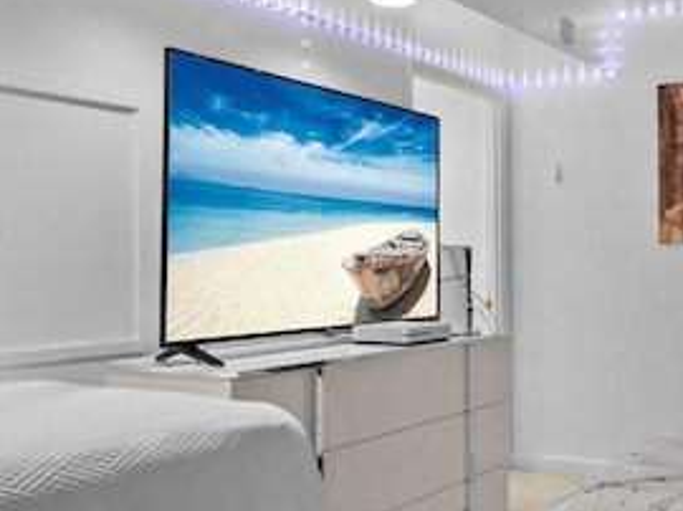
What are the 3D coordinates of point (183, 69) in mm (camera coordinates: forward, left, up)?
(3119, 481, 580)

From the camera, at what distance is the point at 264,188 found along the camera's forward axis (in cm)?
343

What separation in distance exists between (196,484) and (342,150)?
1.99 metres

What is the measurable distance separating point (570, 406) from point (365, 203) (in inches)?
76.2

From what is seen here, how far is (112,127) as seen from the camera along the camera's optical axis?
3235 mm

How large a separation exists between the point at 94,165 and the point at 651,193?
2.87m

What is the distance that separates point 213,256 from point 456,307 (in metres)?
1.61

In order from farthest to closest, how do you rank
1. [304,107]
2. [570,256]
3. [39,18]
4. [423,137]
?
[570,256] > [423,137] > [304,107] > [39,18]

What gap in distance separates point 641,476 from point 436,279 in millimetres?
2012

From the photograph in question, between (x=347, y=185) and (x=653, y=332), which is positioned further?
(x=653, y=332)

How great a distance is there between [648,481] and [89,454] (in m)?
1.29

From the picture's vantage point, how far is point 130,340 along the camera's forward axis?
329 cm

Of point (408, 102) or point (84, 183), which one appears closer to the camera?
point (84, 183)

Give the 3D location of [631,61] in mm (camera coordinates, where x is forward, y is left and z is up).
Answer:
(4871, -1499, 1005)

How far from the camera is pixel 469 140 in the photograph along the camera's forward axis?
19.0ft

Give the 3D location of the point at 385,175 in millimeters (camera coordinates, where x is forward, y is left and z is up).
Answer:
(4020, -189, 330)

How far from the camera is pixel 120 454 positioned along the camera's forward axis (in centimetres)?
192

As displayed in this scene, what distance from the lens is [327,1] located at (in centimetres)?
379

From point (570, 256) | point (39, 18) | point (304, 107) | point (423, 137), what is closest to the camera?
point (39, 18)

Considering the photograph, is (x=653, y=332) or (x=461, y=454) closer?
(x=461, y=454)

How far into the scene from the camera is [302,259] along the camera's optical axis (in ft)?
11.8

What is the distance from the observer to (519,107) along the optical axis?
209 inches

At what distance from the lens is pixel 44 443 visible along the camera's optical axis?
1.87 m
